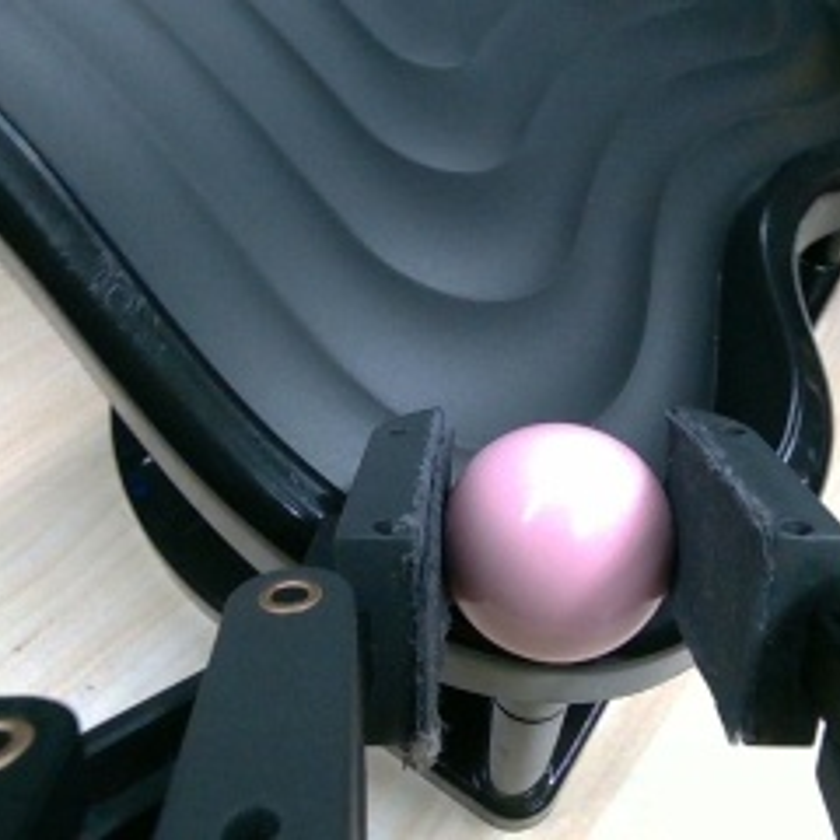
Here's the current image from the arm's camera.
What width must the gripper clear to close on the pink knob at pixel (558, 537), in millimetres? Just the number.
27
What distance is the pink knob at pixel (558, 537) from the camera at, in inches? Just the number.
3.4
